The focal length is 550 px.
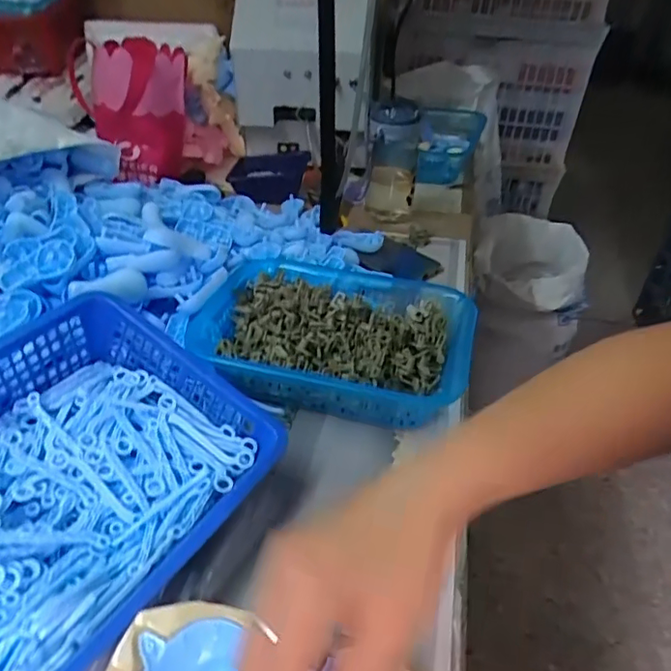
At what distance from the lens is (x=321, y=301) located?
23.15 inches

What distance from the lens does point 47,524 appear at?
1.237 feet

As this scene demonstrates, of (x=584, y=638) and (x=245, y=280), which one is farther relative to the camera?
(x=584, y=638)

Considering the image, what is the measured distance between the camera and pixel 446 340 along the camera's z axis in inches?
21.56

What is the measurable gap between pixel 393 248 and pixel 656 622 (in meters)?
0.930

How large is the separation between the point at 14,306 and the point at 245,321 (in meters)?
0.206

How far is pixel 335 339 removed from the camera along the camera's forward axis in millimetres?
555

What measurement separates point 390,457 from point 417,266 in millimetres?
315

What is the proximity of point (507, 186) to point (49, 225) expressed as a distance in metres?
1.493

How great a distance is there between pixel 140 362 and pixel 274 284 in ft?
0.579

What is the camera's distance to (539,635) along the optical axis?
1051mm

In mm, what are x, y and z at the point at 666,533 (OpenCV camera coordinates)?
(735, 439, 1230)

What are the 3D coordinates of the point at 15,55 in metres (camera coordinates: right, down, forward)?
(-0.640, -0.561, 1.111)

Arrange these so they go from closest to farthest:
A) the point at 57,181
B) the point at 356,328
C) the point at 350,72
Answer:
1. the point at 356,328
2. the point at 57,181
3. the point at 350,72

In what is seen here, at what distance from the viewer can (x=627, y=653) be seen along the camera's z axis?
3.393ft

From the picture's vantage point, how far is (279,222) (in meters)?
0.778

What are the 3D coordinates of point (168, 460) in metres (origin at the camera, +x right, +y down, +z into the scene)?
(-0.126, 0.095, 0.419)

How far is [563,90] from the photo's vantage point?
1586 millimetres

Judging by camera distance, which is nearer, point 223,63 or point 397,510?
point 397,510

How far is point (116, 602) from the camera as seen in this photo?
33.1cm

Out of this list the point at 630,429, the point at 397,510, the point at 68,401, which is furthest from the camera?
the point at 68,401

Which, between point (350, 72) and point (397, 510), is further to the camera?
point (350, 72)

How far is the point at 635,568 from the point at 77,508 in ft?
3.848
